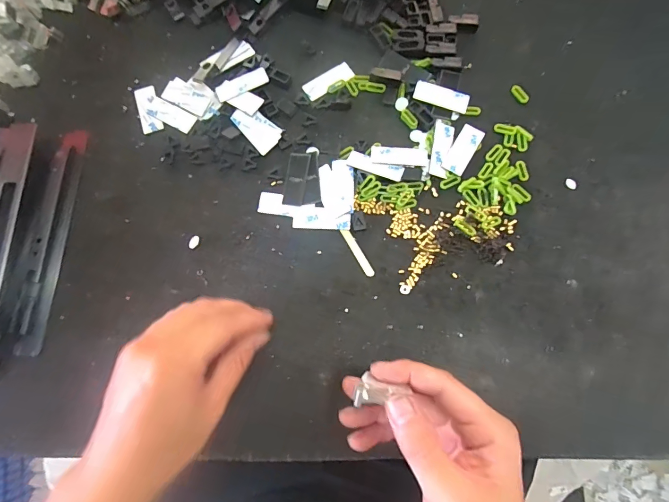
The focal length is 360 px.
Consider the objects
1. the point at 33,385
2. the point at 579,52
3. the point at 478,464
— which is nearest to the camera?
the point at 478,464

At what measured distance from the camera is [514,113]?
0.343 metres

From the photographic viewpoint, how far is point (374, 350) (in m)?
0.304

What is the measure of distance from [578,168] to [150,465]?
40.7 centimetres

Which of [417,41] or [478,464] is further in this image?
[417,41]

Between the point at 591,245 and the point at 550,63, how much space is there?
18.1 centimetres

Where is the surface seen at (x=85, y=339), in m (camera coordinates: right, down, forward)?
(-0.215, 0.076, 0.314)

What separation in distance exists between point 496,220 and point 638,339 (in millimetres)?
147

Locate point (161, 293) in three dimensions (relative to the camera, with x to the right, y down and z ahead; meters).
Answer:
(-0.154, 0.038, 0.323)

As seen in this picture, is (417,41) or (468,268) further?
(417,41)

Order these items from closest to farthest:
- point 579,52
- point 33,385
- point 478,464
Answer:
point 478,464 → point 33,385 → point 579,52

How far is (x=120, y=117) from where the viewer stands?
36.3cm

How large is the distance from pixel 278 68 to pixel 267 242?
0.180 metres

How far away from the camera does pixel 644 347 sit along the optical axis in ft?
0.972

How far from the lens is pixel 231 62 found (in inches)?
14.25

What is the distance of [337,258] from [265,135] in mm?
134

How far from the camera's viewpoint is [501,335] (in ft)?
0.998

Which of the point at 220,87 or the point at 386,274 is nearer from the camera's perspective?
the point at 386,274

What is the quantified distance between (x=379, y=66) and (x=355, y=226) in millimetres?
166

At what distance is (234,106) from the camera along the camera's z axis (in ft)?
1.149

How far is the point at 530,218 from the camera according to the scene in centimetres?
32.2

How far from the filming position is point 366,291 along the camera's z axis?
31.5 centimetres

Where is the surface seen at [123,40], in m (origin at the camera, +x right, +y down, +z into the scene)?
(-0.223, -0.222, 0.384)
